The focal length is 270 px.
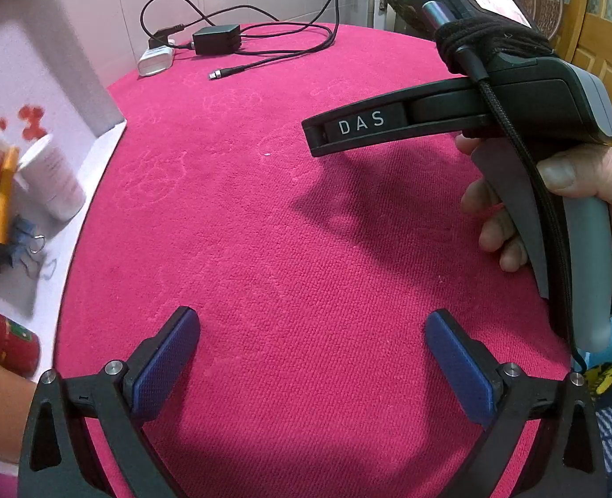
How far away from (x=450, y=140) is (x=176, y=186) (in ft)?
0.682

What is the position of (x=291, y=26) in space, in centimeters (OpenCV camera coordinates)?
(-3.1, -42.0, 39.1)

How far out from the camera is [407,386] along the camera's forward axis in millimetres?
98

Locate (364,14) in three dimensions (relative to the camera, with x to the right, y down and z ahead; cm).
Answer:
(41.9, -170.9, 141.7)

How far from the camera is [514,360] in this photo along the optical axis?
97mm

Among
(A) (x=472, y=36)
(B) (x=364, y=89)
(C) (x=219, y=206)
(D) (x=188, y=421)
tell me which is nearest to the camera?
(A) (x=472, y=36)

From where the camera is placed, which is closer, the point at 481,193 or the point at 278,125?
the point at 481,193

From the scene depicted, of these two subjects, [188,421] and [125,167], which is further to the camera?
[125,167]

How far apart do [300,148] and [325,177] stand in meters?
0.033

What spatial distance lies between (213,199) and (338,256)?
8.0 cm

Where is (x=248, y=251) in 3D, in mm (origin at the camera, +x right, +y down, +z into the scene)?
(-29, 1, 135)

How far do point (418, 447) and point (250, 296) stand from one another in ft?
0.331

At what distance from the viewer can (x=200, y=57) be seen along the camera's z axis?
0.317 m

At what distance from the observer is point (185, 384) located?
9.9 centimetres

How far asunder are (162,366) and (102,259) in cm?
9.8

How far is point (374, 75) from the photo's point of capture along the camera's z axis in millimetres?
248

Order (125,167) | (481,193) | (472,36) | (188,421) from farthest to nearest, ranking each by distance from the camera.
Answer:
(125,167)
(481,193)
(188,421)
(472,36)

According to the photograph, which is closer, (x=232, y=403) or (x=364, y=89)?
(x=232, y=403)

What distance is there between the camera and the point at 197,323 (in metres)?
0.110

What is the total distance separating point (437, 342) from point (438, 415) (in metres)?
0.033

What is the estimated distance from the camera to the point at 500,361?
0.321 ft

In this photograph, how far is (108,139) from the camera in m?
0.199

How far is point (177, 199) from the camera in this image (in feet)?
0.510
